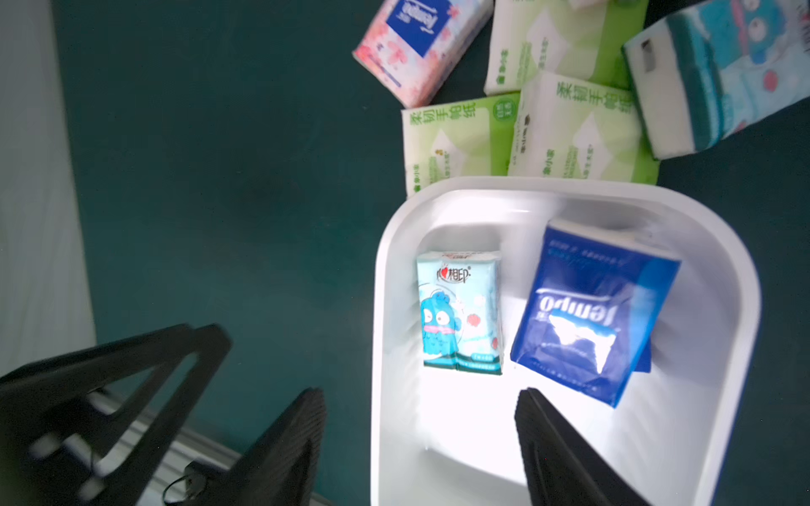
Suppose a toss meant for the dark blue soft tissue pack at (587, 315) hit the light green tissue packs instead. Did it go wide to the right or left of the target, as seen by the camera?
Left
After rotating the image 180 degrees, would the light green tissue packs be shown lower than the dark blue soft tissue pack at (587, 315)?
Yes
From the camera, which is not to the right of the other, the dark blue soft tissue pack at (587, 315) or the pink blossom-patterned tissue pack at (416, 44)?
The pink blossom-patterned tissue pack
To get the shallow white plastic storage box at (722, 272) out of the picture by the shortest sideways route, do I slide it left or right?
Right
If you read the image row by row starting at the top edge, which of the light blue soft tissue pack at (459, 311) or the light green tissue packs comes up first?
The light green tissue packs
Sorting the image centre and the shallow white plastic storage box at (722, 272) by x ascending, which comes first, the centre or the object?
The centre
